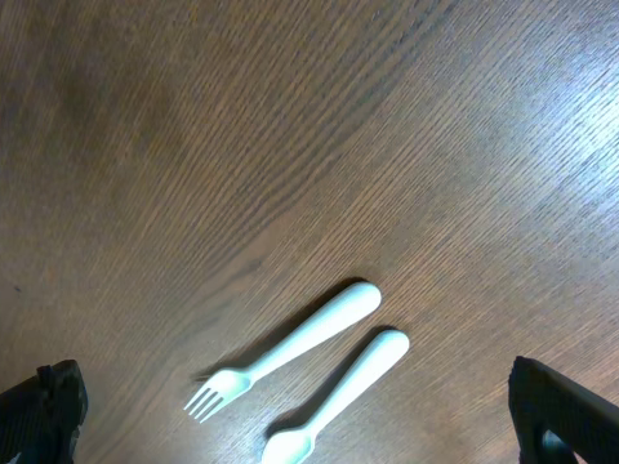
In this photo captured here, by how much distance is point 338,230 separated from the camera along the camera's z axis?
0.234 m

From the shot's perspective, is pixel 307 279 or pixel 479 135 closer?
pixel 479 135

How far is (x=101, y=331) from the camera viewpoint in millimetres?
273

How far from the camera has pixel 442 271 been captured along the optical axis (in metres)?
0.246

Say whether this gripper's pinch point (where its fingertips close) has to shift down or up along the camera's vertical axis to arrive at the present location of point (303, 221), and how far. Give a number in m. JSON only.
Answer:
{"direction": "up", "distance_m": 0.041}

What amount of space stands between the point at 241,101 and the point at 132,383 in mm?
217

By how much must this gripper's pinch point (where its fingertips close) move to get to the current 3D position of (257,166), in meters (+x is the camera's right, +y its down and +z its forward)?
(-0.022, -0.069, 0.124)

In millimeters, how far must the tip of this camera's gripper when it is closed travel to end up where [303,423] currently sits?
236

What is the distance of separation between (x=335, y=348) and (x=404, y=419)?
83 mm

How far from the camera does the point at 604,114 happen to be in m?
0.205

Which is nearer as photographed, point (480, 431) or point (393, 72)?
point (393, 72)

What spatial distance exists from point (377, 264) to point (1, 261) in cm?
23.1

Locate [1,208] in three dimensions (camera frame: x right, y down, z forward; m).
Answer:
(-0.179, -0.014, 0.232)

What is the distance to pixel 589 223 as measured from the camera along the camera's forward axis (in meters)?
0.231

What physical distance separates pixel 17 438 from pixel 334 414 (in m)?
0.248

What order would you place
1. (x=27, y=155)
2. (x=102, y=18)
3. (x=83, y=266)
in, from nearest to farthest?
(x=102, y=18)
(x=27, y=155)
(x=83, y=266)

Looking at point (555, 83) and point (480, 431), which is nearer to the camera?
point (555, 83)

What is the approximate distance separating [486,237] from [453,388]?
116 mm

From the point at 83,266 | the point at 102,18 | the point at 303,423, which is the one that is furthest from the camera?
the point at 303,423

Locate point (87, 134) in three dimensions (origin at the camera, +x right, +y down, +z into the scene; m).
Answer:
(-0.117, -0.051, 0.212)

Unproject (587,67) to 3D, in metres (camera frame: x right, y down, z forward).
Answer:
(0.126, -0.075, 0.196)

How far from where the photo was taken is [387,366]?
0.271 metres

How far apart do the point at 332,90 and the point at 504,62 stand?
7.9 centimetres

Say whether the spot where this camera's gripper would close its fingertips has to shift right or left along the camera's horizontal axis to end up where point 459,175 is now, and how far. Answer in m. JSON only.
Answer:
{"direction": "right", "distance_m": 0.083}

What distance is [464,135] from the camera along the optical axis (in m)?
0.210

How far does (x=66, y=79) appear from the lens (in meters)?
0.200

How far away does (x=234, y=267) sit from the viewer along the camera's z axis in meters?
0.247
